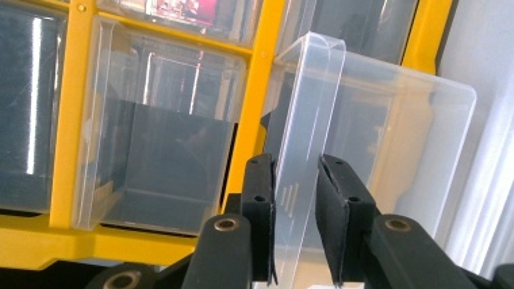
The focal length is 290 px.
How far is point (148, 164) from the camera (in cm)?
17.6
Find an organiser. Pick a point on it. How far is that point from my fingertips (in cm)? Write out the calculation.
Where the fingertips would meet: pixel (292, 178), depth ≈ 11.2 cm
Organiser: pixel (164, 91), depth ≈ 16.9 cm
Forward = object depth - fingertip depth = 16.9 - 11.2 = 5.7 cm
Right of the fingertips ≈ -6.8 cm
Down from the fingertips ≈ -4.7 cm
Distance = √(forward² + right² + down²) = √(5.7² + (-6.8)² + (-4.7)²) = 10.0 cm
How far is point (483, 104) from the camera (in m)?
0.152
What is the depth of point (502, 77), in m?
0.144
